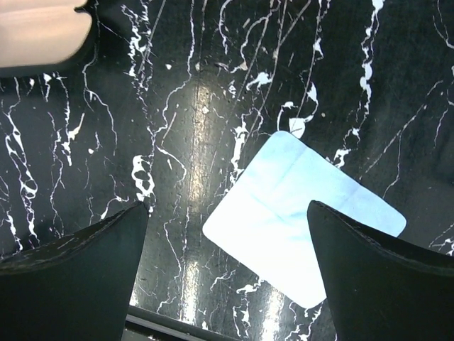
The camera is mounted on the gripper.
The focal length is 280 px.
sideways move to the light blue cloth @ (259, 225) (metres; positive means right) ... +0.03
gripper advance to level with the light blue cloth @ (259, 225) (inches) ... 2
